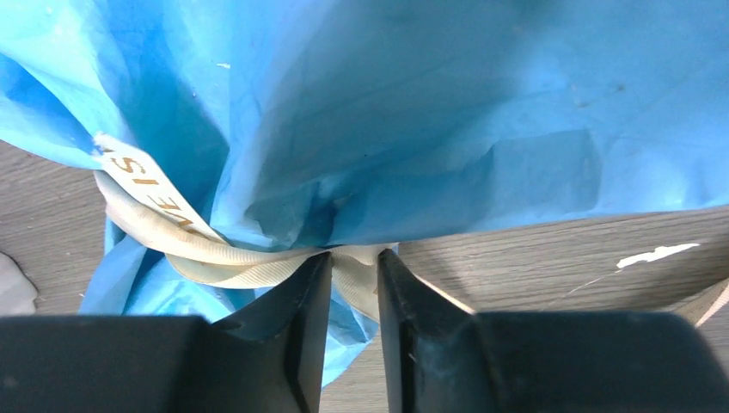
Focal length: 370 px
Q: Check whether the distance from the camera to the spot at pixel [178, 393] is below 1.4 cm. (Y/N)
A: N
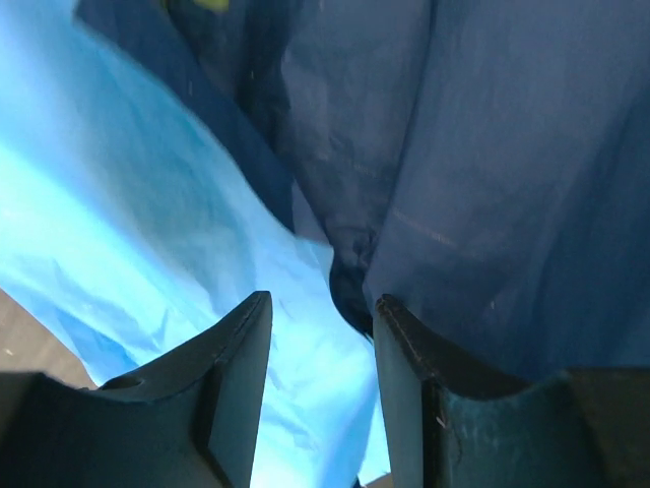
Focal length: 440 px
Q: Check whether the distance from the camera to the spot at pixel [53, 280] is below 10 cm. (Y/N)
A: N
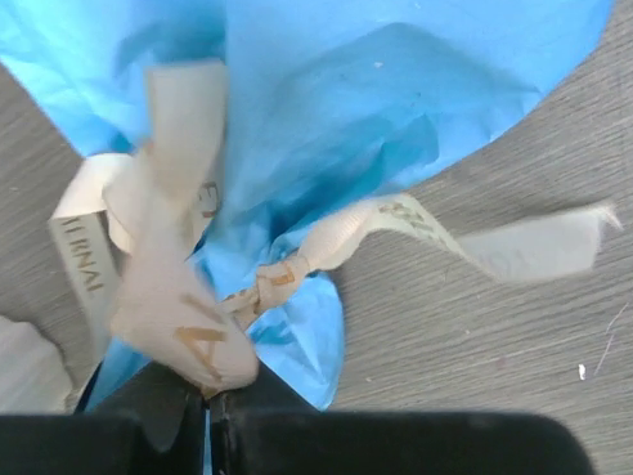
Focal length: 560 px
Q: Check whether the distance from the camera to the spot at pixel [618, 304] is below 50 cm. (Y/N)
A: Y
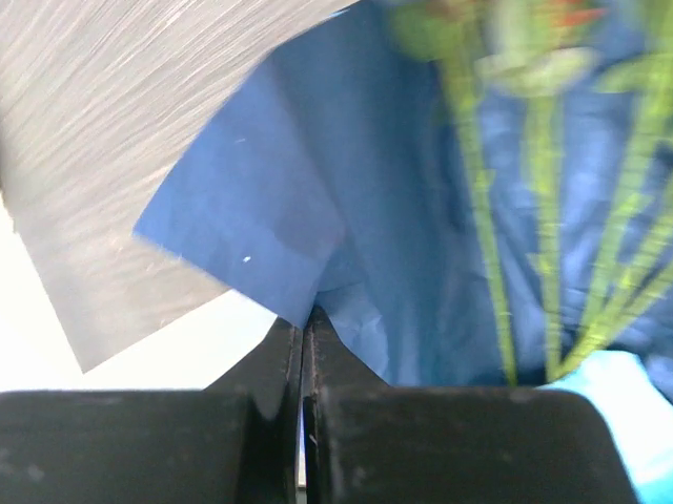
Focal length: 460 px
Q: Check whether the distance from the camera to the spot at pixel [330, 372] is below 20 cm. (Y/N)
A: Y
